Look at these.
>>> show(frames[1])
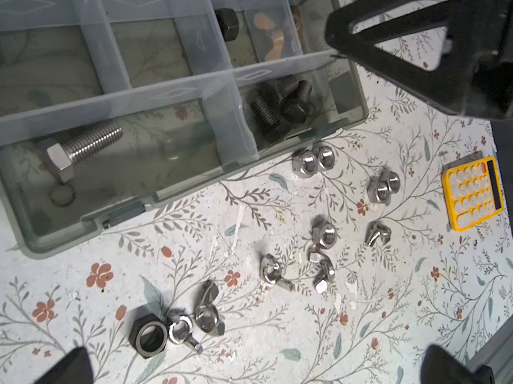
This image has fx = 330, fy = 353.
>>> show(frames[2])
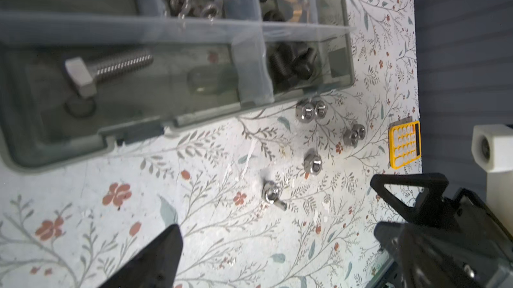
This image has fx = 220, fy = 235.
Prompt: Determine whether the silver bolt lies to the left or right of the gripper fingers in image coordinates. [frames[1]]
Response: left

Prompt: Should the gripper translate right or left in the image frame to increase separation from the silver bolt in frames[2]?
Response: right

